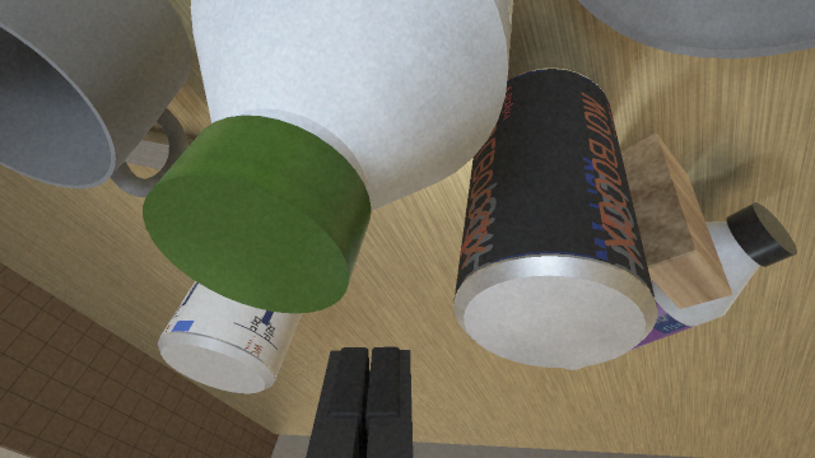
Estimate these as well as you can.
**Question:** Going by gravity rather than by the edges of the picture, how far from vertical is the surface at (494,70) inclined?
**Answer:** 33°.

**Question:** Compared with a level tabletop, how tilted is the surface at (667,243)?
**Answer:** 90°.

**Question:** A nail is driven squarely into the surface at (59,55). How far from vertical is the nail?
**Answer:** 89°.

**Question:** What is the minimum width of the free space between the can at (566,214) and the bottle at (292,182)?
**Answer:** 4 cm.

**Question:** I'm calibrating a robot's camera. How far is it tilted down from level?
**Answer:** 41°.

